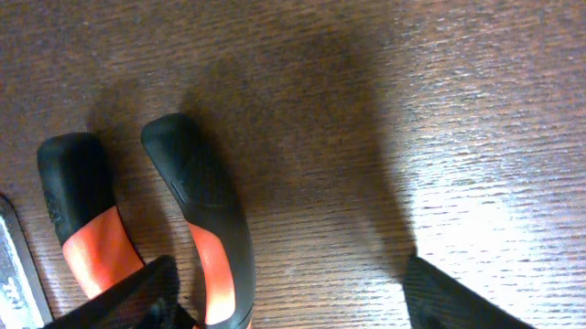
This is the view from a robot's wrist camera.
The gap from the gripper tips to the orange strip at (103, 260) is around 55 millimetres.
